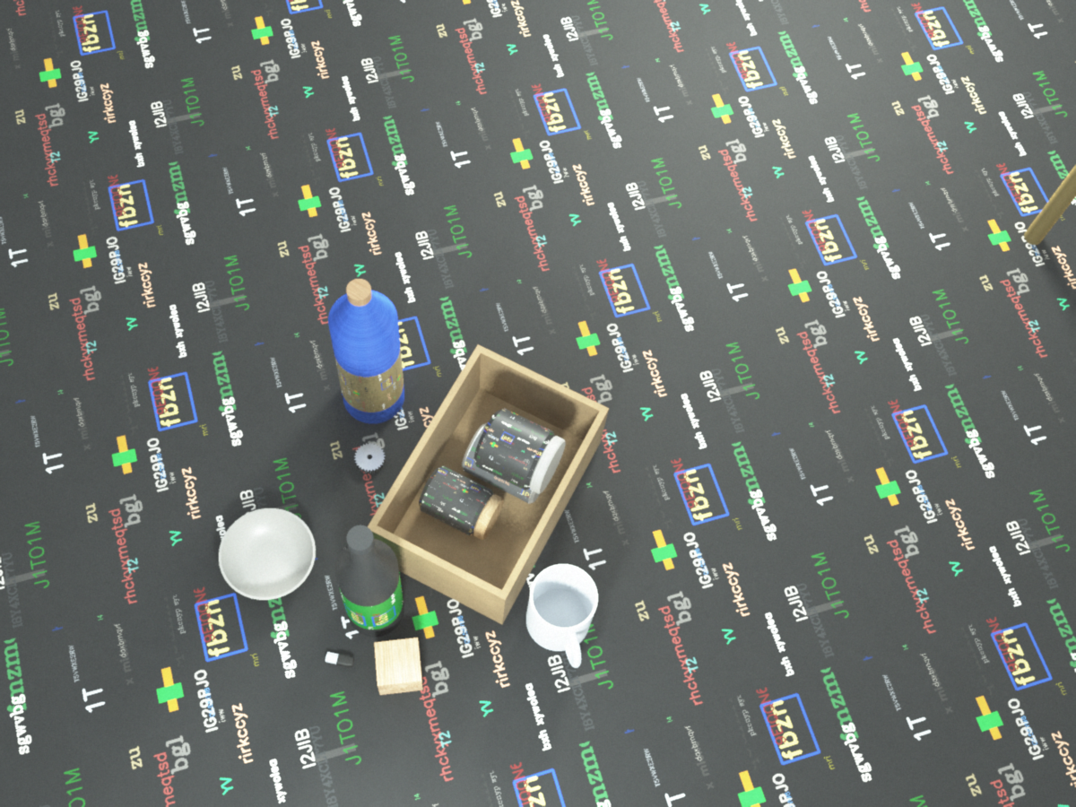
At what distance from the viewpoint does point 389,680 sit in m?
1.650

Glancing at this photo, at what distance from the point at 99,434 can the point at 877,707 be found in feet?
3.697

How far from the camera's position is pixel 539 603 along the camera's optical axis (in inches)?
69.09

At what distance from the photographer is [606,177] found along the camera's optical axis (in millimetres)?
2048

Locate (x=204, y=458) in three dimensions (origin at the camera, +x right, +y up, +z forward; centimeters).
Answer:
(-46.5, -7.7, 181.8)

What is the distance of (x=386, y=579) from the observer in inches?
61.21

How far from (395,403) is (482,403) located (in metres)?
0.128

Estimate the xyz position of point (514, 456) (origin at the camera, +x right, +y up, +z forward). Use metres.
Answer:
(-0.031, -0.069, 1.676)

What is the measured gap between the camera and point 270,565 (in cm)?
175.6

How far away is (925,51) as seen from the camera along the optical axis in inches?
86.14

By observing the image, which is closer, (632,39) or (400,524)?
(400,524)

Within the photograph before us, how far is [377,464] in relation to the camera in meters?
1.816

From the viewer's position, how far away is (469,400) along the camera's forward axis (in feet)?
6.075

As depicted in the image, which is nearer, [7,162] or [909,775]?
[909,775]

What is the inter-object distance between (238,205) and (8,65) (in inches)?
18.09

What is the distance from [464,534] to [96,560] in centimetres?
49.5

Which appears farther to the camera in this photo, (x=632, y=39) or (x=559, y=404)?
(x=632, y=39)
